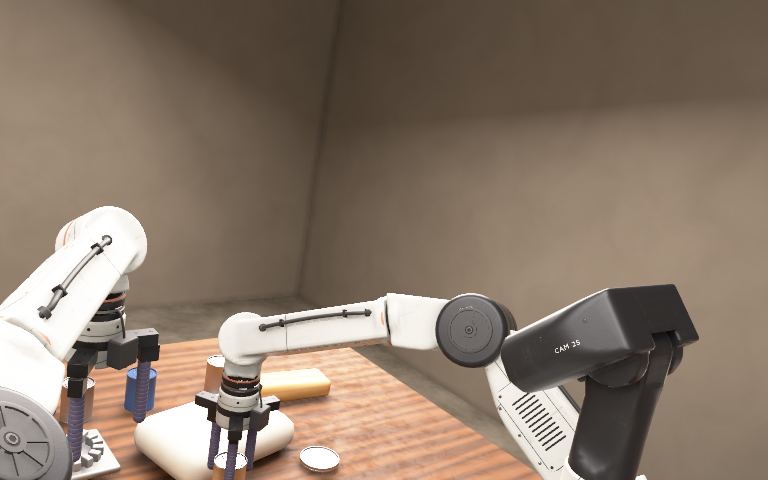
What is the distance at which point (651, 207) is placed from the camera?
283.2 cm

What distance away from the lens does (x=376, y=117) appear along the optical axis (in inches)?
166.19

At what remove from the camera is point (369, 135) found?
4278 millimetres

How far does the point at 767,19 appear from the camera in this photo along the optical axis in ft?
8.113

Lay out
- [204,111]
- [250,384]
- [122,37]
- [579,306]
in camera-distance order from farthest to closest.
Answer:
1. [204,111]
2. [122,37]
3. [250,384]
4. [579,306]

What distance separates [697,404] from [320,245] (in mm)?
2764

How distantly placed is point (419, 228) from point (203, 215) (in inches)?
57.09

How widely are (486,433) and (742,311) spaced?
139.2 centimetres

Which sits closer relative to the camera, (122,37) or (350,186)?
(122,37)

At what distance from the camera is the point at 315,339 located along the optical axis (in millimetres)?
995

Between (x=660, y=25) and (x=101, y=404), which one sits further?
(x=660, y=25)

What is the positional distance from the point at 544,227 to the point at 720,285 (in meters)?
0.878

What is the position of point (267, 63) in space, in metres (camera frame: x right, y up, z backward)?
(-0.767, 1.161, -4.263)

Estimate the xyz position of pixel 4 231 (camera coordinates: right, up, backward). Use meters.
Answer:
(-2.077, 0.047, -3.545)

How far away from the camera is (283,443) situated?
1421 mm

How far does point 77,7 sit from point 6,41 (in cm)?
40.2

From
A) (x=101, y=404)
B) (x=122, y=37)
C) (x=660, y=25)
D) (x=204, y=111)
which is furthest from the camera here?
(x=204, y=111)

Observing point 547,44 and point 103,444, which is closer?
point 103,444

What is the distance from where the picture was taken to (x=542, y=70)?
3246 mm

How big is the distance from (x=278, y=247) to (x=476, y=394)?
188.3 cm

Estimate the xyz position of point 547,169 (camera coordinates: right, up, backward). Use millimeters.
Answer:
(816, 352, -3234)

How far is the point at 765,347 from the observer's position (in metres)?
2.498

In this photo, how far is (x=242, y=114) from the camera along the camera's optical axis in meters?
4.251
